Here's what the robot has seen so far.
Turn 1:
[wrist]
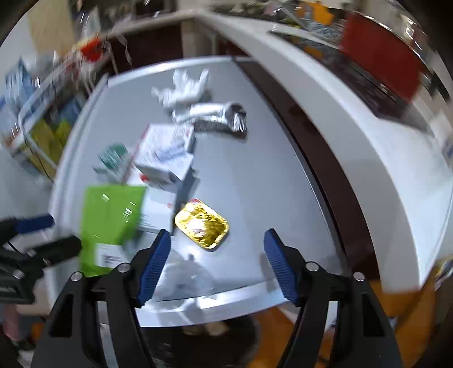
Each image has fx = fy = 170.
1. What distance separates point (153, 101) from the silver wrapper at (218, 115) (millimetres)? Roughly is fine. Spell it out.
One hundred forty-nine millimetres
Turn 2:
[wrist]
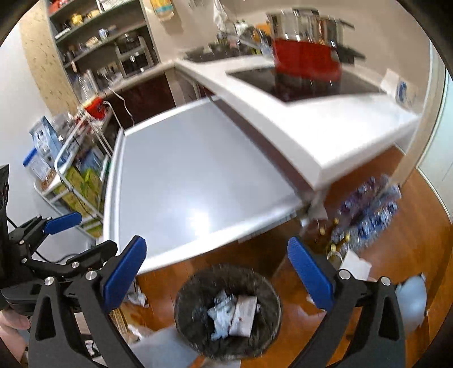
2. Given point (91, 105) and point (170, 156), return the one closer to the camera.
Point (170, 156)
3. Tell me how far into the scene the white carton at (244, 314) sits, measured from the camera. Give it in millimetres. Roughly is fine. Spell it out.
Four hundred sixty-six millimetres
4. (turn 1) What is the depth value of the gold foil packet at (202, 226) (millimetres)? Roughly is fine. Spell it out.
One hundred sixty-eight millimetres
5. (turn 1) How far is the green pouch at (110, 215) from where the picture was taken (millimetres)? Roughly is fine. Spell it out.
One hundred fifty-nine millimetres
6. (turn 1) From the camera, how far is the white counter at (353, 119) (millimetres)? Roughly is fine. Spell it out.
Ninety-nine millimetres
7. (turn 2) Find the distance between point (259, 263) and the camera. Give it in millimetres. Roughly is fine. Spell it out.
Eight hundred seventy-two millimetres
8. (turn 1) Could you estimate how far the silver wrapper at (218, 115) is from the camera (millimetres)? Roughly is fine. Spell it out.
Two hundred thirty millimetres
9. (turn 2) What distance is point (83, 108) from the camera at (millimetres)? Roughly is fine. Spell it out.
Eight hundred twenty-five millimetres
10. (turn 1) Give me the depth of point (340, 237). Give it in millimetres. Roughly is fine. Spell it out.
One hundred seventy-two millimetres
